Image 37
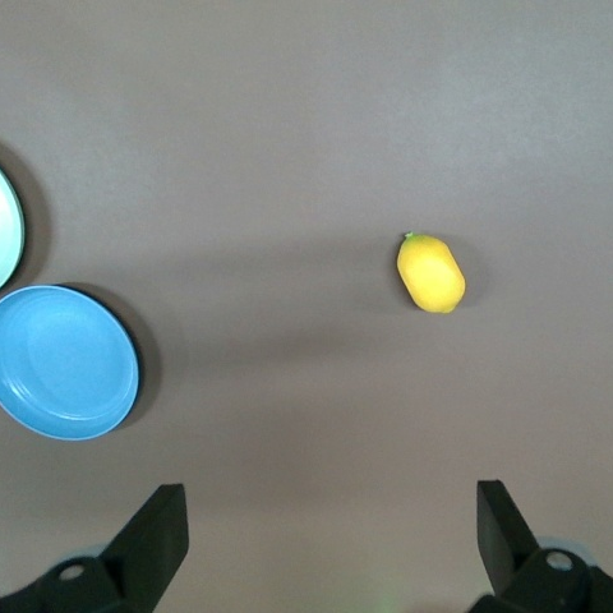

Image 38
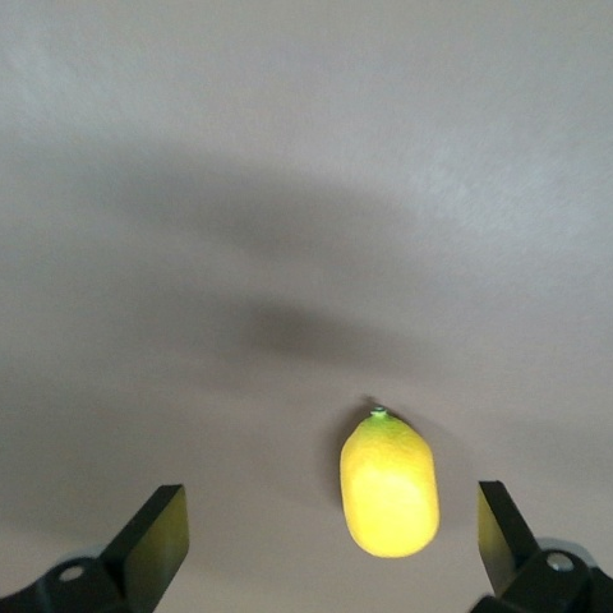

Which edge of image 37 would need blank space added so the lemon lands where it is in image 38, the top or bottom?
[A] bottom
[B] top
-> [B]
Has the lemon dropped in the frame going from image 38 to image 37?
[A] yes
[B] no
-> [B]
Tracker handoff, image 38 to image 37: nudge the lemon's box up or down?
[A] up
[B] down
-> [A]
